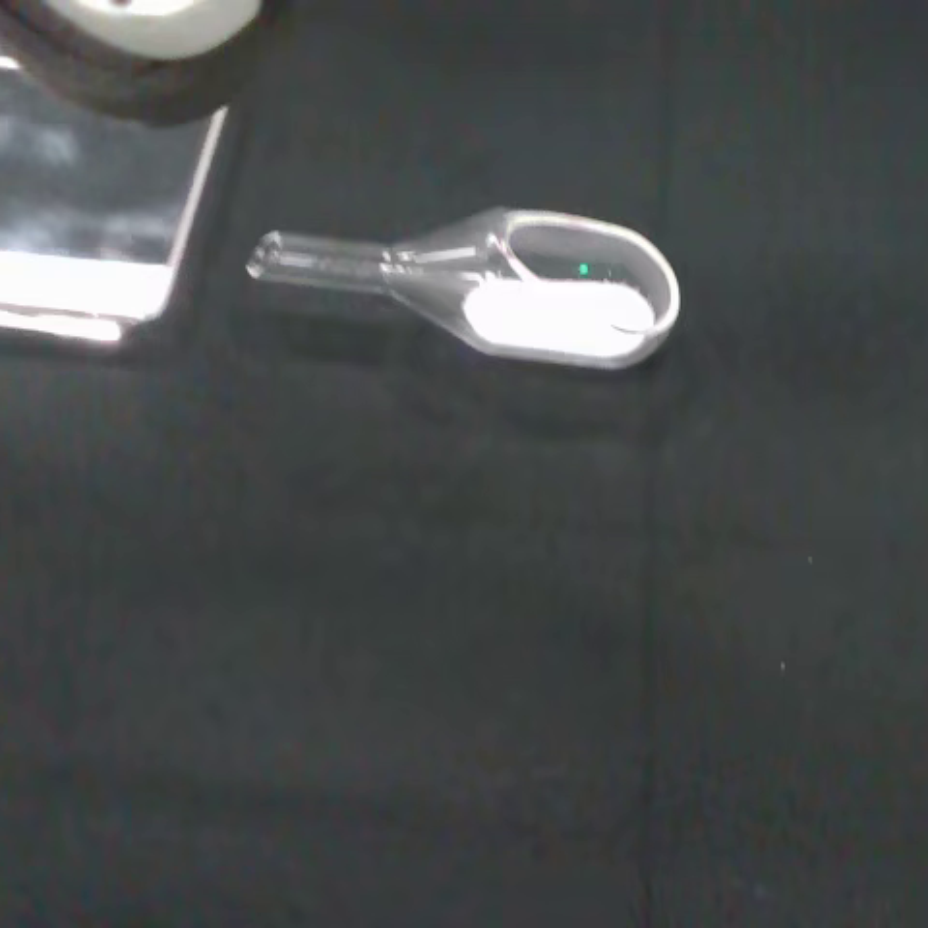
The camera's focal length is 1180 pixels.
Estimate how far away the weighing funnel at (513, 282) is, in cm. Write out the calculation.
True span ~ 11.3 cm
Opposite edges: (255, 245), (680, 306)
Span in the image = sqrt((680 - 255)**2 + (306 - 245)**2) = 429 px
Depth = focal length * true span / span in the image = 1180 * 11.3 / 429 = 31.1 cm
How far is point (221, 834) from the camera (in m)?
0.236
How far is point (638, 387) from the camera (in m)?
0.297
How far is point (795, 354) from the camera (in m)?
0.304
